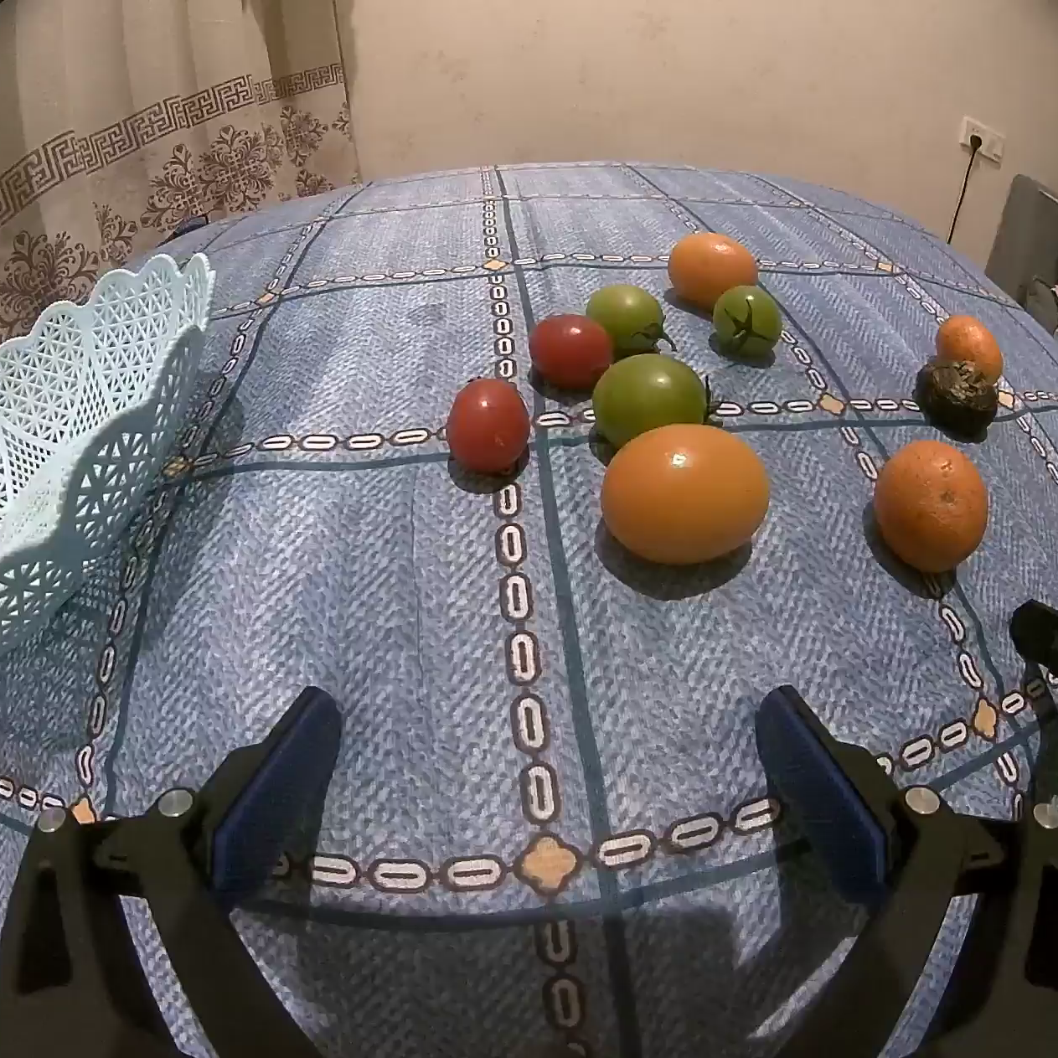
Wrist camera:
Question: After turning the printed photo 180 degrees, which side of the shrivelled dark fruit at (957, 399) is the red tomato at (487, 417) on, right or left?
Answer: right

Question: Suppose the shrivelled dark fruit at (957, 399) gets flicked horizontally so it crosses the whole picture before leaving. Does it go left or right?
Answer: left

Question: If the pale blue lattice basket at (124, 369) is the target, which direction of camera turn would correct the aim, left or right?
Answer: left

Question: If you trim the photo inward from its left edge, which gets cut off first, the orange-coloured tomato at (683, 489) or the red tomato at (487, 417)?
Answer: the red tomato

